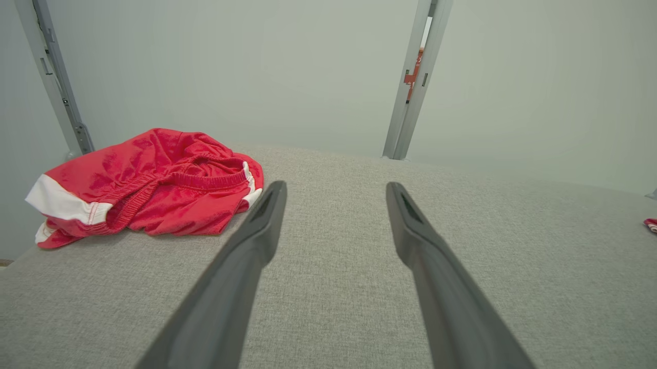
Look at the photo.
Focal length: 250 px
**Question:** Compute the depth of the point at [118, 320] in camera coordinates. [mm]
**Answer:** About 182 millimetres from the camera.

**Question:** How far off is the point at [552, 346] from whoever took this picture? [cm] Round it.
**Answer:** It's 19 centimetres away.

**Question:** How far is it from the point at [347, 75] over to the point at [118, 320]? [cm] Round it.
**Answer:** I'd say 67 centimetres.

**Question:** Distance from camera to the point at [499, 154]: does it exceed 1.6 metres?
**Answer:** No.

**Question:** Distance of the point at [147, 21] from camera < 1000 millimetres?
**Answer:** Yes.

